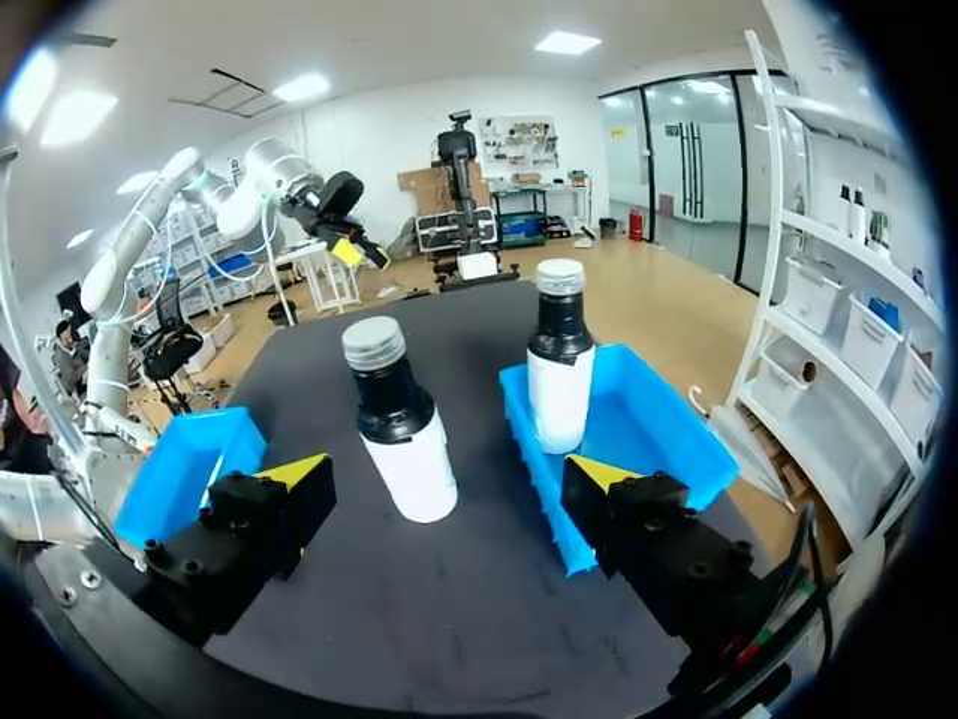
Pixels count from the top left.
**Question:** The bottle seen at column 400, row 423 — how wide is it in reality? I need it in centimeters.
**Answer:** 6.1

